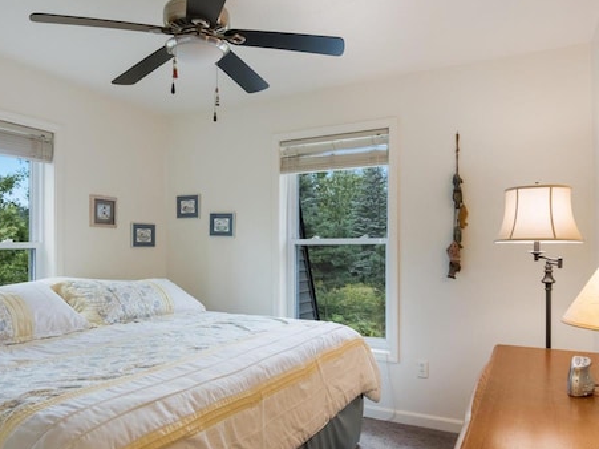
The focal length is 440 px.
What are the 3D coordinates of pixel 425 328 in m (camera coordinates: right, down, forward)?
(0.89, 0.74, 3.04)

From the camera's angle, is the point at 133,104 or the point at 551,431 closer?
the point at 551,431

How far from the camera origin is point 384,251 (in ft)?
10.9

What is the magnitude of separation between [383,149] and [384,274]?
36.8 inches

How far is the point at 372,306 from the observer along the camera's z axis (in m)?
3.36

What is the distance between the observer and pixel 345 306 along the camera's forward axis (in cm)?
348

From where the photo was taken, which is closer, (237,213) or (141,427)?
(141,427)

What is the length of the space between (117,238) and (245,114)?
4.97 ft

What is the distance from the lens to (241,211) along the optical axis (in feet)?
12.5

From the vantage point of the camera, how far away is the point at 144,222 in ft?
13.0

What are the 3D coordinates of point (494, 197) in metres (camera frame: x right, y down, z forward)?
(1.29, -0.18, 2.89)

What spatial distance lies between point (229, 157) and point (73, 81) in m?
1.29

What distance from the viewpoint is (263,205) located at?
12.1 feet

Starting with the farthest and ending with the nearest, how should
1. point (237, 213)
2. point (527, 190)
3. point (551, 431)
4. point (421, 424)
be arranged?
point (237, 213) → point (421, 424) → point (527, 190) → point (551, 431)

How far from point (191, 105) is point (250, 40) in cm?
196

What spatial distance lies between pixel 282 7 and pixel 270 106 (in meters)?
1.41

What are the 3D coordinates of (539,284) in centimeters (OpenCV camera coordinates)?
(152, 38, 273)

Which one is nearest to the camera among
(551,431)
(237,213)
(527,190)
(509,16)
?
(551,431)

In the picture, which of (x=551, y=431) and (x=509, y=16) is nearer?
(x=551, y=431)

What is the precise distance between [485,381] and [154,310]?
7.31 ft

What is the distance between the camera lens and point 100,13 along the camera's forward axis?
2.39m

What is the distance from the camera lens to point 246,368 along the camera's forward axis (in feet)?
5.82

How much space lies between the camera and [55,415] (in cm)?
120
